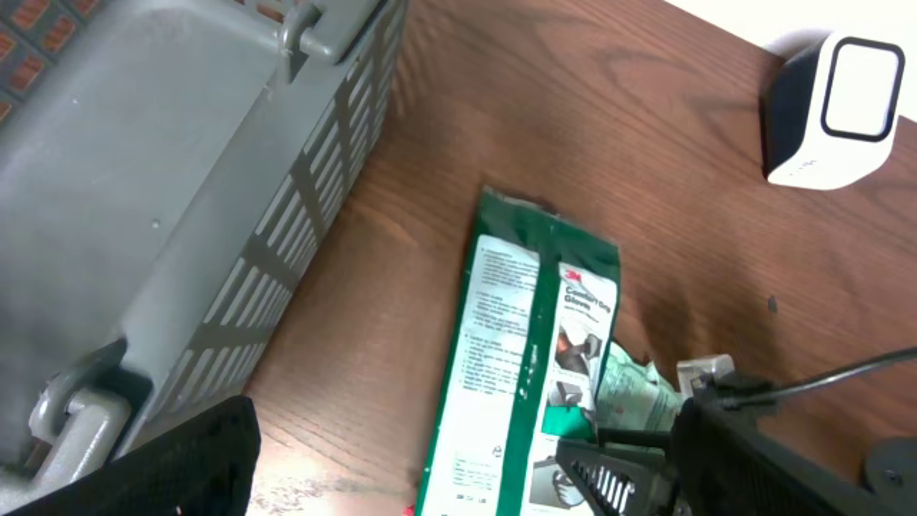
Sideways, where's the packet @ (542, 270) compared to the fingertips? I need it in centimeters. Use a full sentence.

Laterally, the packet @ (542, 270) lies away from the gripper tips by 6.5 cm to the right.

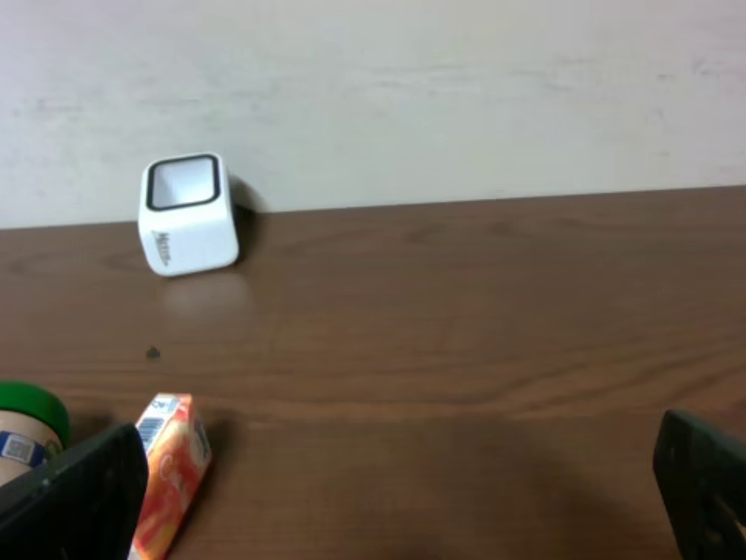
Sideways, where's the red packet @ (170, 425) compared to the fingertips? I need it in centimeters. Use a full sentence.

Laterally, the red packet @ (170, 425) lies away from the gripper tips by 11.4 cm to the left.

